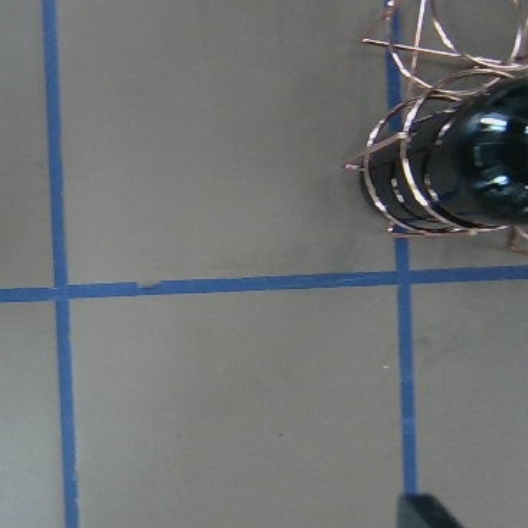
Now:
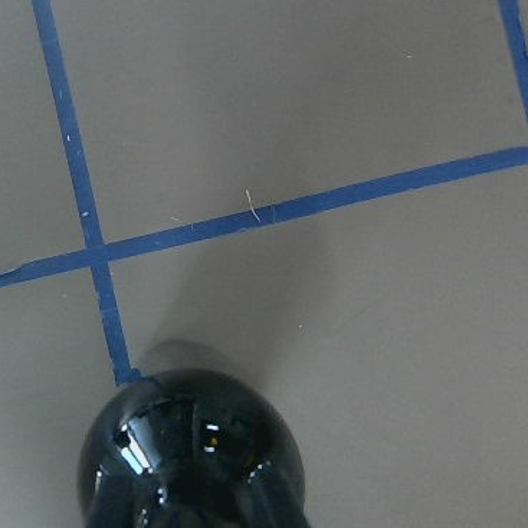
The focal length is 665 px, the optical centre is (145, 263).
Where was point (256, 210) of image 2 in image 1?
out of view
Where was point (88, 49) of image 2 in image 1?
out of view
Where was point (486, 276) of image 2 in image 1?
[5, 375]
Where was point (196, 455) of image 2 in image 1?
moved
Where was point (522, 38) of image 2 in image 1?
[62, 209]
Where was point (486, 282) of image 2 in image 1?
[4, 379]
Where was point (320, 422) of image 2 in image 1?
out of view
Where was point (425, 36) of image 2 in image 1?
out of view
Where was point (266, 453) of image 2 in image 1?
moved
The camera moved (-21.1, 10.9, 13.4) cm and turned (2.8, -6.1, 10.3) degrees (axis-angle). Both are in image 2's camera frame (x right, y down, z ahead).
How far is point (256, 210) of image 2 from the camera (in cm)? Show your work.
Match in image 1: out of view, so can't triangulate
Depth by eye ≈ 36.0 cm
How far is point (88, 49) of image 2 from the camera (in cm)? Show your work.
Match in image 1: out of view, so can't triangulate
Depth by eye ≈ 36.9 cm
